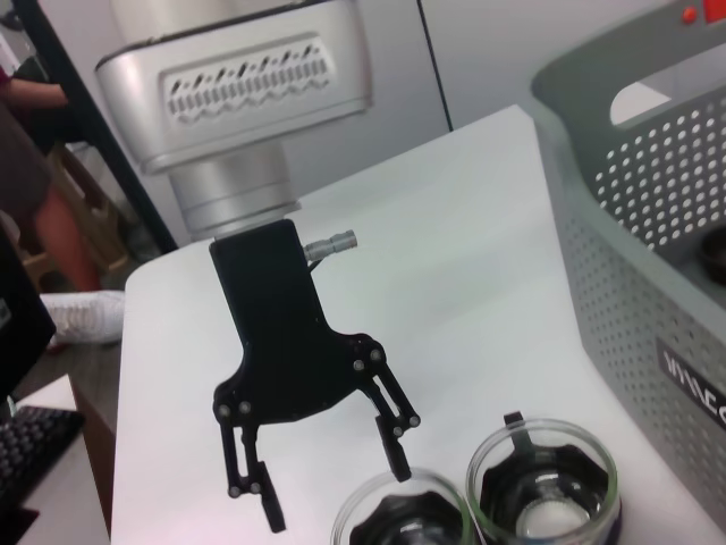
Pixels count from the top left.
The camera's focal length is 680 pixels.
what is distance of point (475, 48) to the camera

approximately 0.842 meters

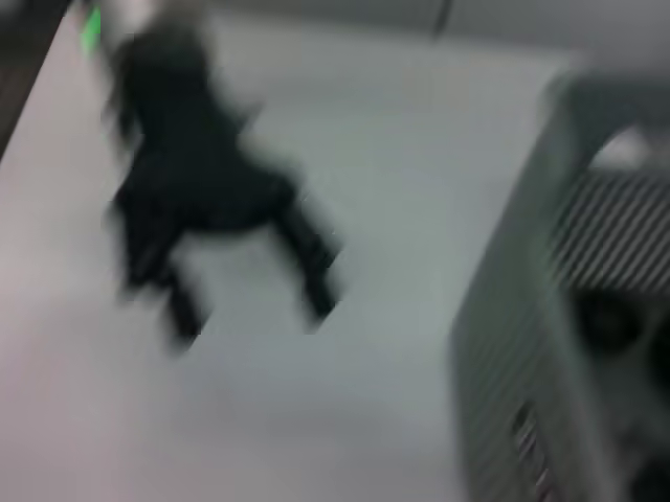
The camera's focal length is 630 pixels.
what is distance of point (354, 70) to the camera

approximately 0.603 meters

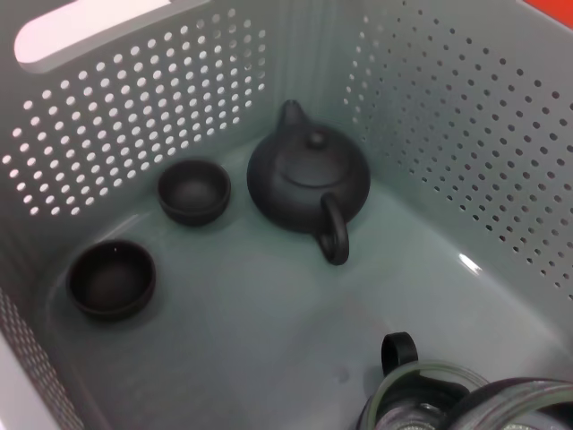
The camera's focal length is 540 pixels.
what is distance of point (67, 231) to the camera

approximately 0.333 meters

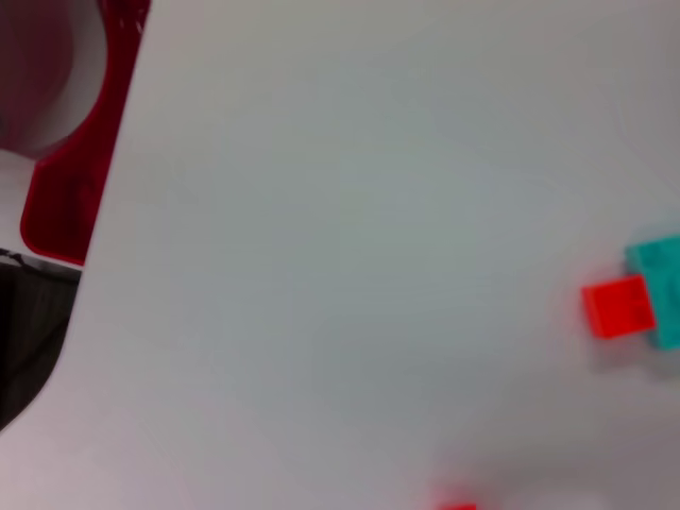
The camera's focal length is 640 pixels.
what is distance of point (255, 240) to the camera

approximately 0.205 meters

